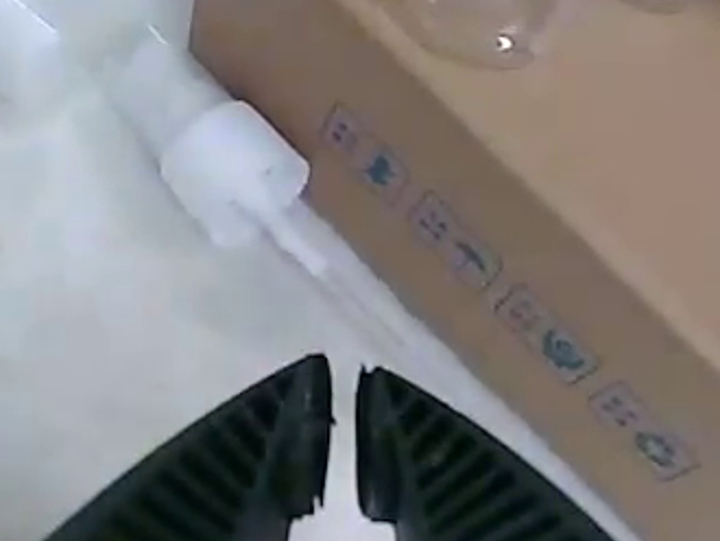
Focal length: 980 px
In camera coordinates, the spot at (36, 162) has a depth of 19.6 centimeters.
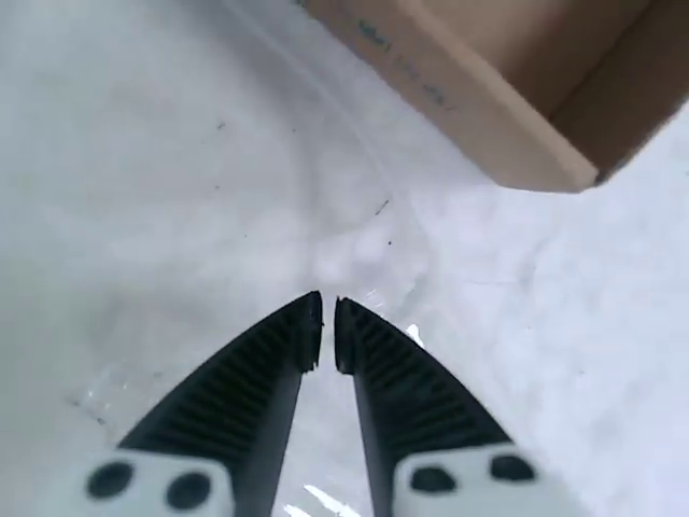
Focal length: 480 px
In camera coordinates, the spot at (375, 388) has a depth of 10.3 centimeters.
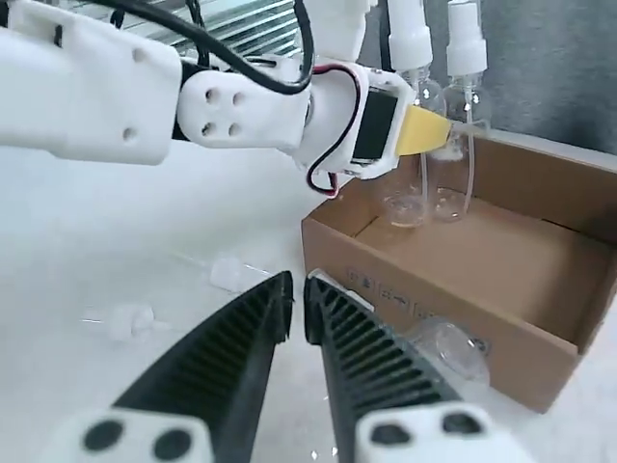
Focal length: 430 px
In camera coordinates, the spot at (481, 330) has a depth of 21.0 centimeters.
